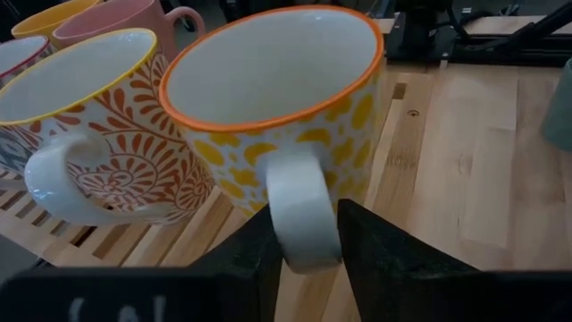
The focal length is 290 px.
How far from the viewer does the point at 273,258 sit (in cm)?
8.2

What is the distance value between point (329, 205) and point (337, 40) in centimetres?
7.6

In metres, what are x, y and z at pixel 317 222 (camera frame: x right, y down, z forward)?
(0.008, 0.016, 0.079)

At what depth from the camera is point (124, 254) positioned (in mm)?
196

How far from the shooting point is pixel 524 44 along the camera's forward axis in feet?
1.53

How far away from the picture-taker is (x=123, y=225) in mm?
213

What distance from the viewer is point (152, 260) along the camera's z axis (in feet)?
0.62

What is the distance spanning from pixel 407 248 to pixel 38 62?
211 millimetres

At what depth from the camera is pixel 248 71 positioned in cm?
13.9

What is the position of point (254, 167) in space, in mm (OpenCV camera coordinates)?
(-11, 1, 94)

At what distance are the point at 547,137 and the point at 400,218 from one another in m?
0.35

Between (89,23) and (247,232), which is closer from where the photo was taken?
(247,232)

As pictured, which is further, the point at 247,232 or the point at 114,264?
the point at 114,264

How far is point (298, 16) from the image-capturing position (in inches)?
5.00

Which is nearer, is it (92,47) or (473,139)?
(92,47)

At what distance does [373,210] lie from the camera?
0.572 ft

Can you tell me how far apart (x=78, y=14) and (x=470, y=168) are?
0.46 meters

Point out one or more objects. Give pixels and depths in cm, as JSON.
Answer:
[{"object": "orange-patterned mug", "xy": [98, 142], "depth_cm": 13.0}]
